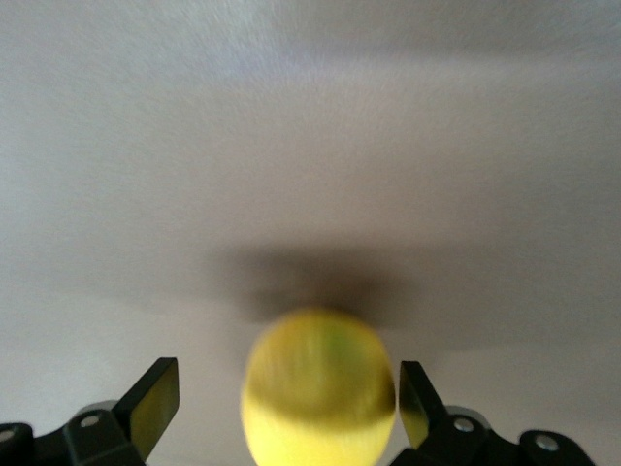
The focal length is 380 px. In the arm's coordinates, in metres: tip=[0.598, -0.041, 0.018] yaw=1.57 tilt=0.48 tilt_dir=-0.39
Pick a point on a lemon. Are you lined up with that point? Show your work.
Lemon: pixel (319, 393)
Where the gripper would land: (289, 379)
Gap right in the image ≈ 0.018 m
Gap up in the image ≈ 0.023 m (measured in the arm's xy plane; from this camera angle, the point appears below the landing spot)
Image right, in the arm's axes = (cos(yaw), sin(yaw)) = (cos(1.57), sin(1.57)) = (0.001, 1.000)
Image up, in the arm's axes = (-sin(yaw), cos(yaw)) = (-1.000, 0.001)
Move = gap right × image right + gap up × image up = 0.018 × (0.001, 1.000) + 0.023 × (-1.000, 0.001) = (-0.023, 0.018) m
New position = tip + move = (0.598, -0.041) + (-0.023, 0.018) = (0.575, -0.023) m
Distance to move = √((-0.023)² + 0.018²) = 0.029 m
Lined up (within 0.02 m)? 0.029 ≥ 0.02, so no
